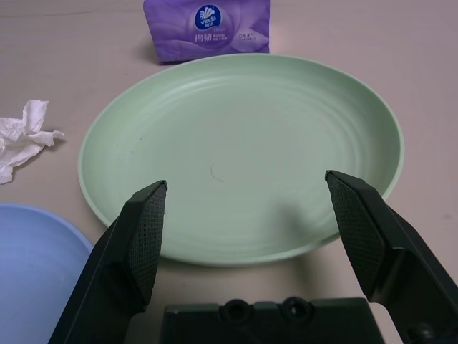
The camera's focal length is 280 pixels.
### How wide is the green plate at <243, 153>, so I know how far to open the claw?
About 0.190 meters.

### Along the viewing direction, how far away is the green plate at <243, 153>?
About 0.204 meters.

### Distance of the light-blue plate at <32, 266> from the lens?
About 0.147 meters.

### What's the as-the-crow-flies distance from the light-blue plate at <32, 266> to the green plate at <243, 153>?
About 0.143 meters.

